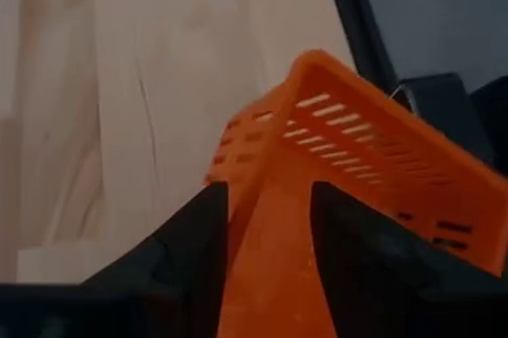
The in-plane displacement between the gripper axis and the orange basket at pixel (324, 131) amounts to 0.021 m to the right and 0.002 m up.
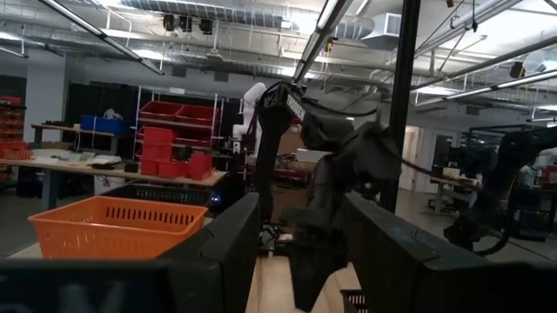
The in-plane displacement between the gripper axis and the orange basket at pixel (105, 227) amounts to 0.213 m to the left and 0.130 m down.
